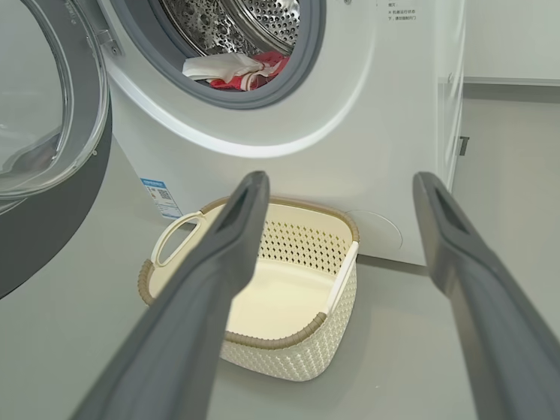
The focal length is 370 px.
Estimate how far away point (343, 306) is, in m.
0.48
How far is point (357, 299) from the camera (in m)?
0.61
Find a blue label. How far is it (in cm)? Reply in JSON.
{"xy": [161, 194], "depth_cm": 73.2}
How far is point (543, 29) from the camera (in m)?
0.86
